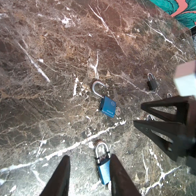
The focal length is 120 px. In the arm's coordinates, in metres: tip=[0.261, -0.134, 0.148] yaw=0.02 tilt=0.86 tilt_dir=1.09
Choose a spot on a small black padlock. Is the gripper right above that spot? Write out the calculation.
Small black padlock: at (152, 83)
Going straight down, the gripper lands at: (47, 142)
Offset right in the picture ≈ 0.301 m
Offset up in the picture ≈ 0.148 m
Picture right, in the arm's axes = (cos(yaw), sin(yaw)) = (cos(0.02), sin(0.02)) = (1.000, 0.020)
Picture up, in the arm's axes = (-sin(yaw), cos(yaw)) = (-0.020, 1.000)
Move = offset right · picture right + offset up · picture up = 0.301 · (1.000, 0.020) + 0.148 · (-0.020, 1.000) = (0.298, 0.154) m
Target = tip + move = (0.261, -0.134) + (0.298, 0.154) = (0.559, 0.020) m
Length of the move = √(0.298² + 0.154²) = 0.335 m
Lined up (within 0.02 m)? 0.335 ≥ 0.02, so no
